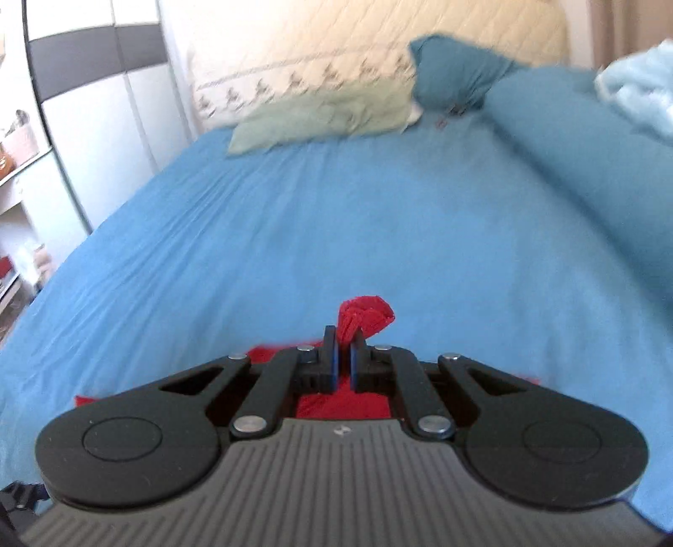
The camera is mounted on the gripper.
Operator: Determine whether the red garment at [363, 316] is positioned at a distance of less than 19 cm from the camera. Answer yes or no.
Robot: yes
Operator: Now find how far the red garment at [363, 316] is from the blue bed at [336, 219]. Roughly is fine.
Robot: 46 cm
Operator: Quick one: point [569, 375] nearer the lens than point [285, 248]? Answer yes or no.
Robot: yes
